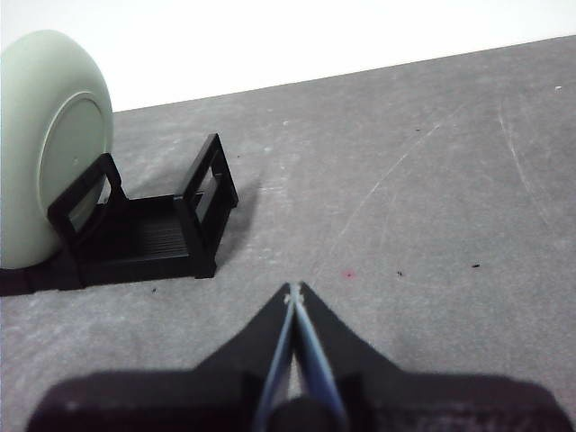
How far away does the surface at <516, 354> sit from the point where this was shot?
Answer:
about 0.23m
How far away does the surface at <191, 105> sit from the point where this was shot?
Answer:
about 0.75m
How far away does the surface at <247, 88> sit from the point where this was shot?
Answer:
about 0.78m
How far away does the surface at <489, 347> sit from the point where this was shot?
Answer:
about 0.24m
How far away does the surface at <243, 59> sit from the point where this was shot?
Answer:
about 0.75m
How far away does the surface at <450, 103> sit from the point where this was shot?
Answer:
about 0.54m
